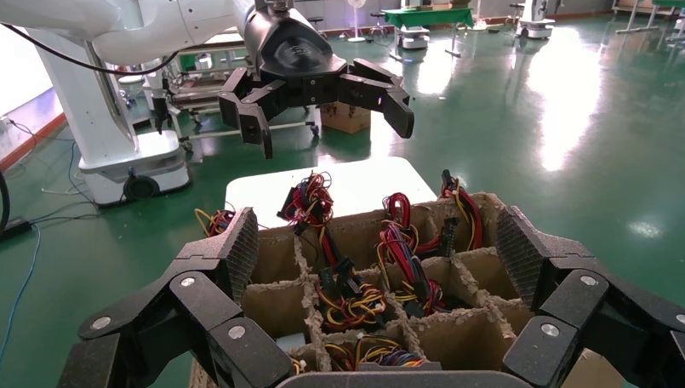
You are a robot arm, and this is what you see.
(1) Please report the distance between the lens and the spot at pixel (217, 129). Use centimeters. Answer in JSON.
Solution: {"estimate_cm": 350.0}
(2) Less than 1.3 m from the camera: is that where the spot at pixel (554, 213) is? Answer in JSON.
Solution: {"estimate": false}
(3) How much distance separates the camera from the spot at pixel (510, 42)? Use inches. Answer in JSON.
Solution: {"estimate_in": 258.8}
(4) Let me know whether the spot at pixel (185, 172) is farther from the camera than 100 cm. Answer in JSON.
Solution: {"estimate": true}
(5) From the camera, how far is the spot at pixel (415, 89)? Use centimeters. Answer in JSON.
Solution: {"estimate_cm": 440.7}
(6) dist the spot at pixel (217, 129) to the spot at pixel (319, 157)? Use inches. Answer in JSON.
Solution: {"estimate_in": 47.0}
